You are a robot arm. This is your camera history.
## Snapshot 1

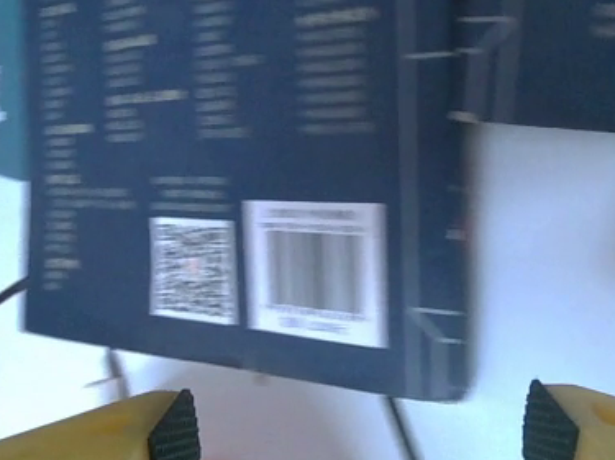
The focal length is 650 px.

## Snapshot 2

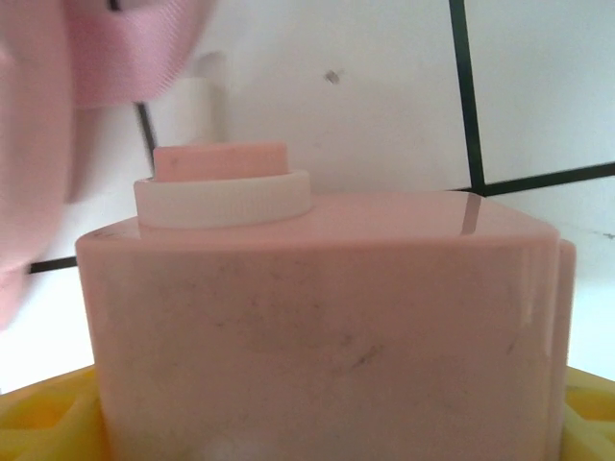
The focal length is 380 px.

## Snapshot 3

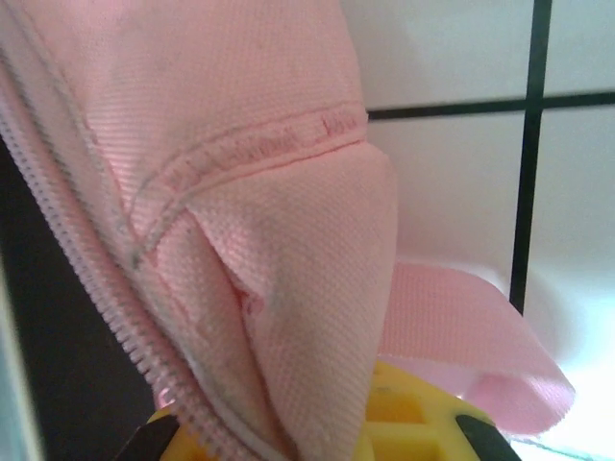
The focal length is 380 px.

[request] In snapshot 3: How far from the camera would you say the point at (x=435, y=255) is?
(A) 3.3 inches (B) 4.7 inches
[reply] (B)
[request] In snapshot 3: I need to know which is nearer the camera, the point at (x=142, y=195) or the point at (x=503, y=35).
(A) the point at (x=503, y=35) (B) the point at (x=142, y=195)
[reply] (B)
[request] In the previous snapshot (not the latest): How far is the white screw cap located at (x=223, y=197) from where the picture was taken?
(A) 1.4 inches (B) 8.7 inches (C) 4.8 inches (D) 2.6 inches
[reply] (D)
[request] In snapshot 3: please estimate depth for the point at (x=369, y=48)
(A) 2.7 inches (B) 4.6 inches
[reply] (B)
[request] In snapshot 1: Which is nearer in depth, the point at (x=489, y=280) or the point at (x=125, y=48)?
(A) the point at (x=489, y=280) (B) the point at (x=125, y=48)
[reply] (A)
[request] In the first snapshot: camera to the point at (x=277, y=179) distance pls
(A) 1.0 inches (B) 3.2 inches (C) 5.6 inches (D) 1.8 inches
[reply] (C)
